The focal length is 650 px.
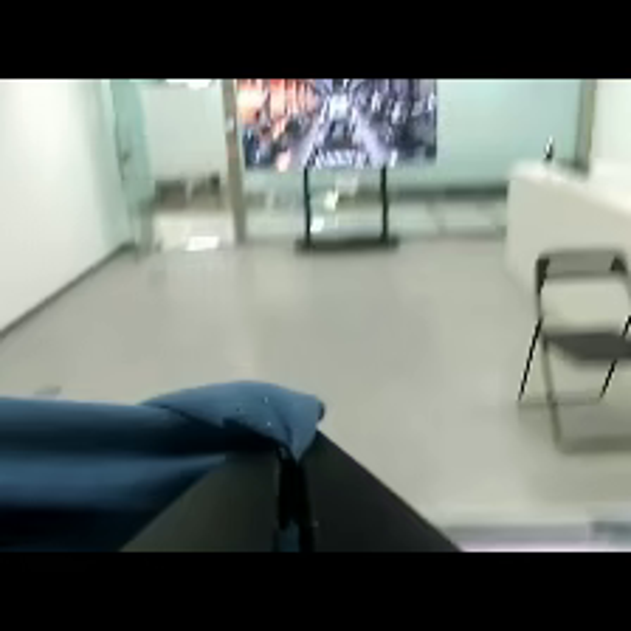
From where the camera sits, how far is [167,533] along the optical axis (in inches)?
5.06

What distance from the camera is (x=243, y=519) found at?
12.9 centimetres

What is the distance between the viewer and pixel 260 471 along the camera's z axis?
0.152 meters

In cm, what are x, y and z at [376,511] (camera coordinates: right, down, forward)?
(2.1, 3.3, 13.2)

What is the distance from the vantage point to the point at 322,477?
150 mm

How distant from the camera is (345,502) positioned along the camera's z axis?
13.6cm

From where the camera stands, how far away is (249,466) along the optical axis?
155 mm

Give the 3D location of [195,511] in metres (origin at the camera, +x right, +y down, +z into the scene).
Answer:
(-0.016, 0.032, 0.130)

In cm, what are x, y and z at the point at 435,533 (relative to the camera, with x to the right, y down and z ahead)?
(3.2, 3.7, 13.0)

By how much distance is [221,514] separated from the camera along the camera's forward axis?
130 millimetres

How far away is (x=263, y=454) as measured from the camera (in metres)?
0.162

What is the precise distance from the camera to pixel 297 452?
0.168 m
